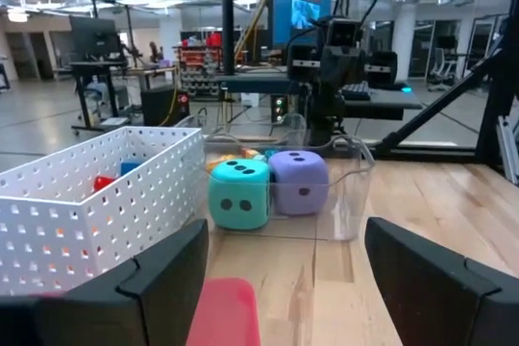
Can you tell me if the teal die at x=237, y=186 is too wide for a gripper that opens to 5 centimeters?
yes
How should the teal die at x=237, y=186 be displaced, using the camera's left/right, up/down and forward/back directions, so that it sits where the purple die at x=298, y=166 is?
right 8.5 centimeters; up 2.8 centimeters; forward 4.1 centimeters
